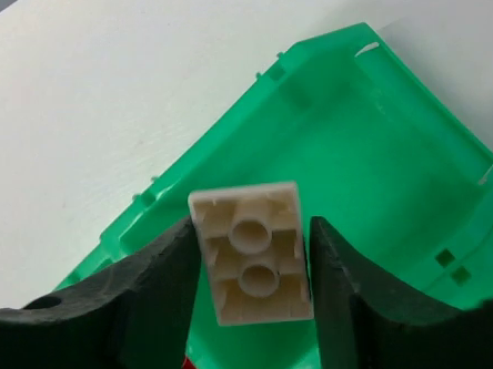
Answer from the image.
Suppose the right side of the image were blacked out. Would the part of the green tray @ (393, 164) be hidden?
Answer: Yes.
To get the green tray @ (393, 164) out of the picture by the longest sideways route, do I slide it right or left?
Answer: Left.
